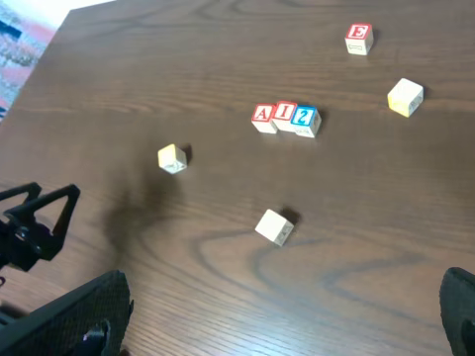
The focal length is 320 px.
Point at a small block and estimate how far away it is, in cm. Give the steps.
Location: (171, 156)
Edge pixels: (172, 144), (172, 173)
Span in the image = 173 - 144 = 29 px
Actual span ≈ 4.5 cm
Distance from the camera = focal length × actual span / span in the image = 320 × 4.5 / 29 = 49.7 cm
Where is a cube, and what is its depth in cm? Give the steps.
Location: (275, 227)
Edge pixels: (261, 218), (287, 235)
Span in the image = √((287 - 261)² + (235 - 218)²) = 31 px
Actual span ≈ 3.7 cm
Distance from the camera = focal length × actual span / span in the image = 320 × 3.7 / 31 = 38.2 cm
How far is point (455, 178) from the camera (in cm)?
35.8
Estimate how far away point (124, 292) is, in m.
0.093
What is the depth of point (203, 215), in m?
0.463
